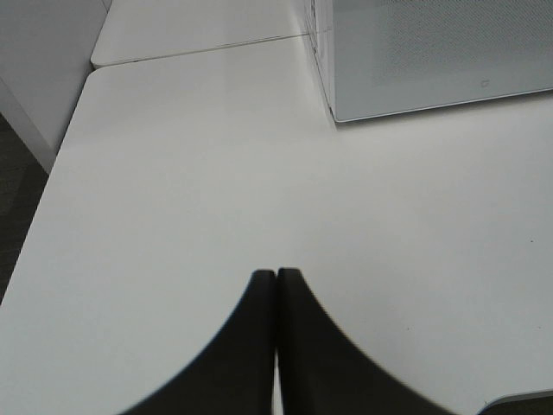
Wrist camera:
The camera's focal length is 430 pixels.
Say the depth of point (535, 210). 42 cm
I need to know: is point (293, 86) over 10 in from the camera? yes
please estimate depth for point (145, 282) 42 cm
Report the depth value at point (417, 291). 38 cm
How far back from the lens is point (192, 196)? 48 cm
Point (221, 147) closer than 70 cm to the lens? yes
